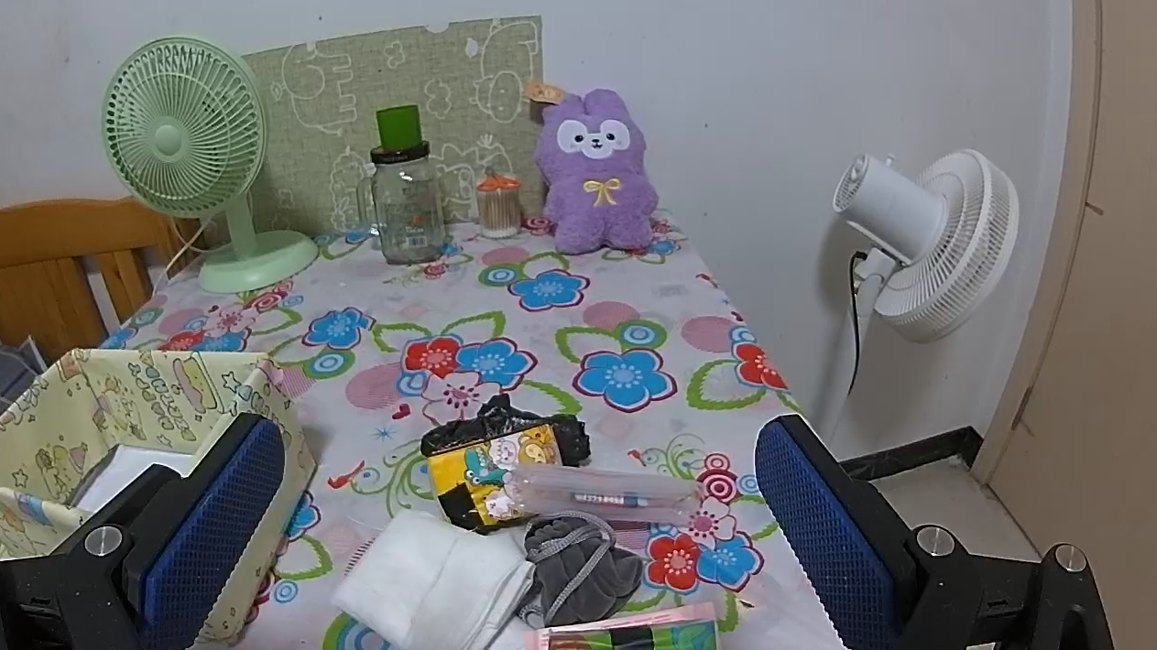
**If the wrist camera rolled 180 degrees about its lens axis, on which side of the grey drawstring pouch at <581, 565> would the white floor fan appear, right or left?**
left

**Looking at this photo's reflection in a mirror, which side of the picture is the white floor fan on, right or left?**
left

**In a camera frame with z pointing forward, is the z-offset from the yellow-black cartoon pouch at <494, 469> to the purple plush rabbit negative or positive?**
positive

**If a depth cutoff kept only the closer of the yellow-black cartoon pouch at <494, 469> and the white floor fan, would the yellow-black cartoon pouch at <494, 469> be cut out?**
no

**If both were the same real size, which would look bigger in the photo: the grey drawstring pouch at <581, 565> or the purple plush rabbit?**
the grey drawstring pouch

